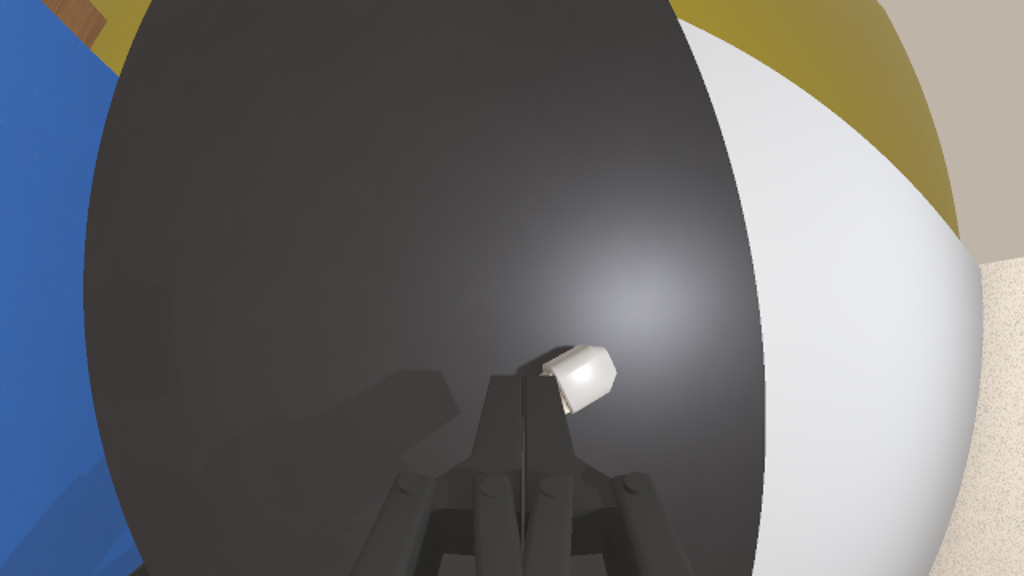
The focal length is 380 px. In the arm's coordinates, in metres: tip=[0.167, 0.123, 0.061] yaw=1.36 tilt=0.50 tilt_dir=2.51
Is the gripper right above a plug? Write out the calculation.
Plug: at (581, 375)
Where the gripper would land: (501, 381)
Error right in the picture ≈ 0.025 m
Error up in the picture ≈ 0.003 m
Picture right, in the arm's axes = (cos(yaw), sin(yaw)) = (cos(1.36), sin(1.36)) = (0.209, 0.978)
Picture up, in the arm's axes = (-sin(yaw), cos(yaw)) = (-0.978, 0.209)
Move = error right × picture right + error up × picture up = 0.025 × (0.209, 0.978) + 0.003 × (-0.978, 0.209) = (0.002, 0.025) m
Goal = tip + move = (0.167, 0.123) + (0.002, 0.025) = (0.169, 0.148) m
Length of the move = √(0.002² + 0.025²) = 0.025 m
Lined up (within 0.02 m)? 0.025 ≥ 0.02, so no
